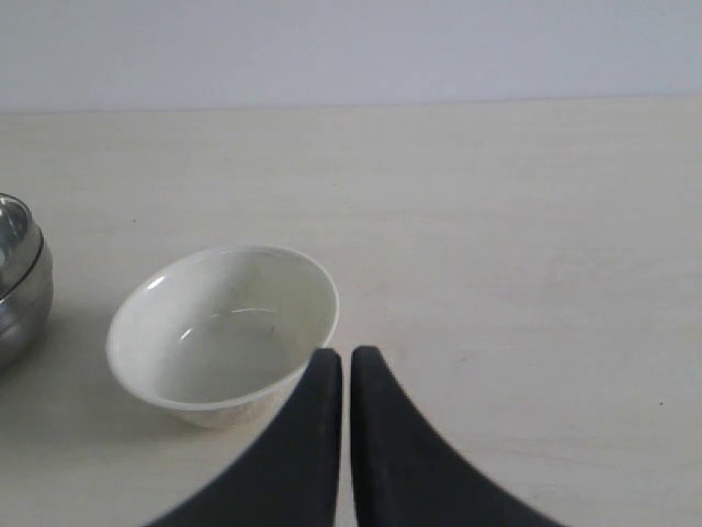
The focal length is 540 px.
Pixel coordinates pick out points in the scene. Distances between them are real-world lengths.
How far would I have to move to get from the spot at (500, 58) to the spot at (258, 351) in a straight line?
The Euclidean distance from the spot at (500, 58) to the spot at (258, 351) measures 48.3 centimeters.

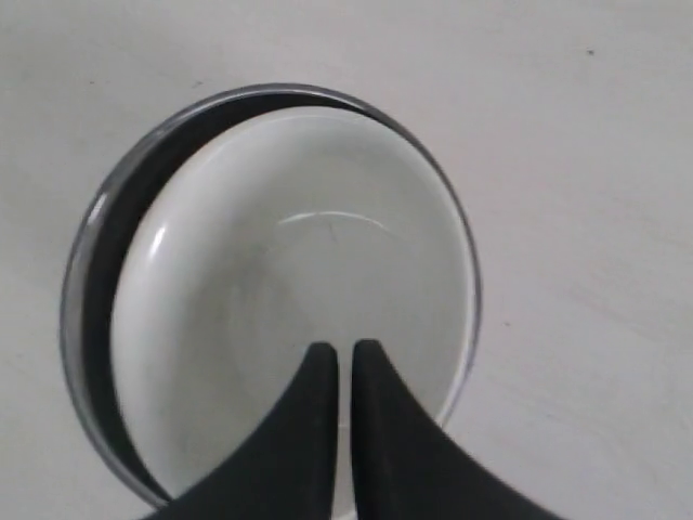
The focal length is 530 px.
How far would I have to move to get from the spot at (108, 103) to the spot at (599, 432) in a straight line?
The Euclidean distance from the spot at (108, 103) to the spot at (599, 432) measures 28.5 centimeters.

